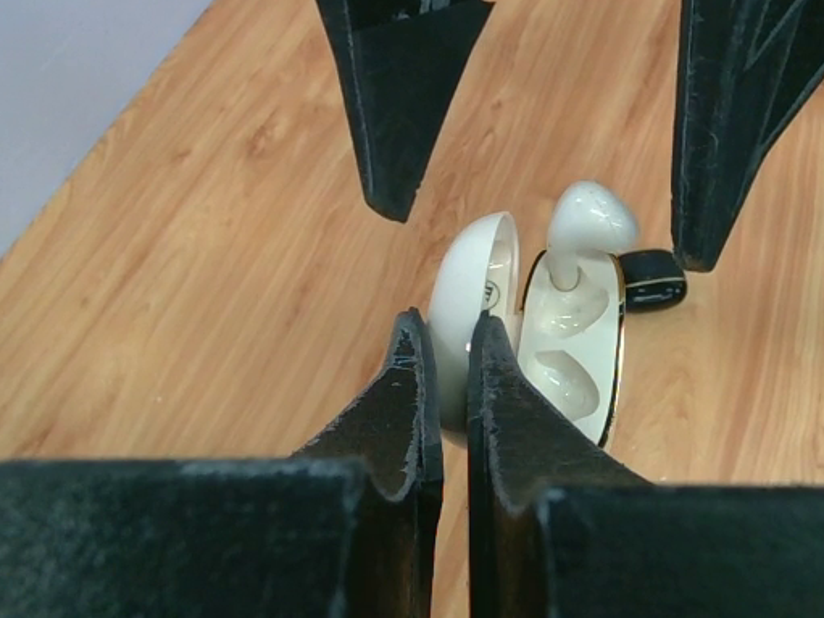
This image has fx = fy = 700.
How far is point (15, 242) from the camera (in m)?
0.579
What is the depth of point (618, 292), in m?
0.150
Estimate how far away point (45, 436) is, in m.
0.486
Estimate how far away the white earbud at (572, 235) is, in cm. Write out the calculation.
Physical size ≈ 2.1 cm
Opposite edges: (545, 255), (621, 202)
Size in the image = √((621 - 545)² + (255 - 202)²) = 93 px
Depth = focal length × physical size / size in the image = 700 × 2.1 / 93 = 15.8 cm
